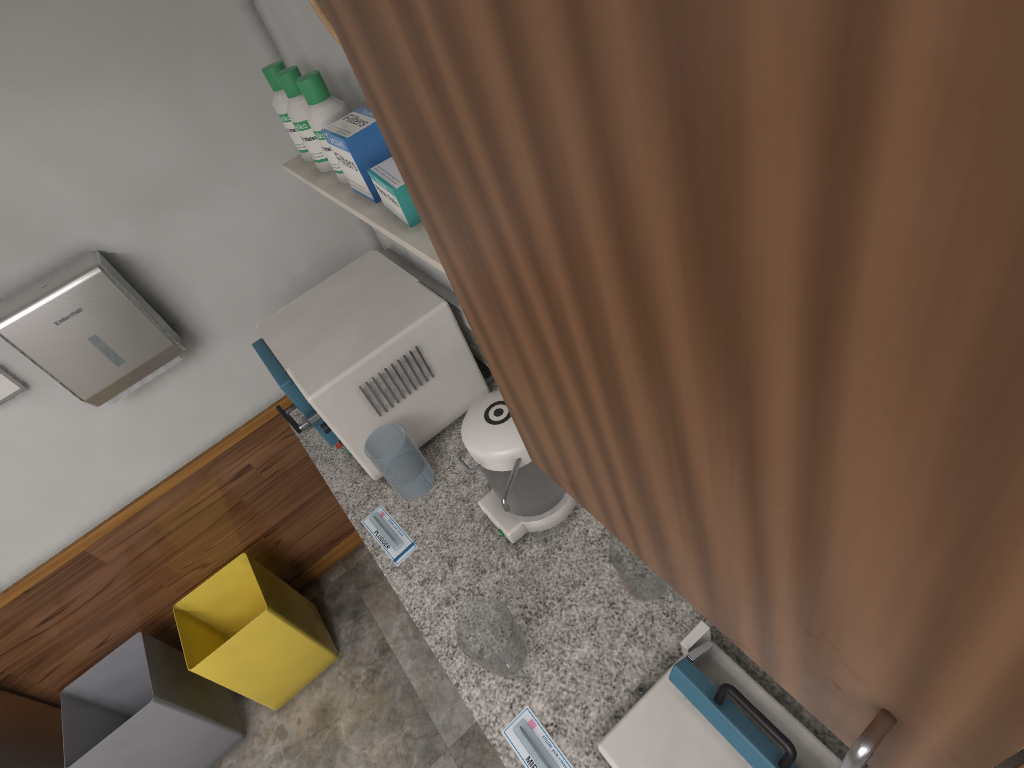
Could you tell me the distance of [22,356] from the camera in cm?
155.4

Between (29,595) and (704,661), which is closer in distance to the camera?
(704,661)

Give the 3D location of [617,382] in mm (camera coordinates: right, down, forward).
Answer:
(72, -1, 389)

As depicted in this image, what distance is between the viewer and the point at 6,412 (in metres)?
1.592

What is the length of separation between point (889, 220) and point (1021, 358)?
0.053 m

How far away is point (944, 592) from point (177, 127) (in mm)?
1844

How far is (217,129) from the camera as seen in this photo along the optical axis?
1.577 meters

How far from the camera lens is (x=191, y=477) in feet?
6.539

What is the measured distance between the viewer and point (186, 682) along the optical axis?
205.4cm

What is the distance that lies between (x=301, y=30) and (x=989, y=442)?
1.573 metres

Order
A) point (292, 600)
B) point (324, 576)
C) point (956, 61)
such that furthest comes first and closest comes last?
1. point (324, 576)
2. point (292, 600)
3. point (956, 61)

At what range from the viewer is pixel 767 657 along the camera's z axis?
49.7 centimetres

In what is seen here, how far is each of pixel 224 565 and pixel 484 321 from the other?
217.2 cm

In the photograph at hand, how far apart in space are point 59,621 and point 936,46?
261.4cm

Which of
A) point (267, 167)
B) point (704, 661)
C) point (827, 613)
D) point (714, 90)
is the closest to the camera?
point (714, 90)

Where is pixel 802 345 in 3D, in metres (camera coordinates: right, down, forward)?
(0.116, -0.015, 0.226)

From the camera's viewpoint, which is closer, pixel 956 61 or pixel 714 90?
pixel 956 61

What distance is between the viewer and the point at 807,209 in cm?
18.6

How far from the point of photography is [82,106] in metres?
1.392

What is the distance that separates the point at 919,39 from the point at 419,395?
4.981 feet

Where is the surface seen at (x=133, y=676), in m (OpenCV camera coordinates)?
(-1.396, 1.079, 2.100)

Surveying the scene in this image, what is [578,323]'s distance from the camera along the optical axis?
1.247 feet

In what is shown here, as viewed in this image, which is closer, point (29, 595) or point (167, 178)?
point (167, 178)
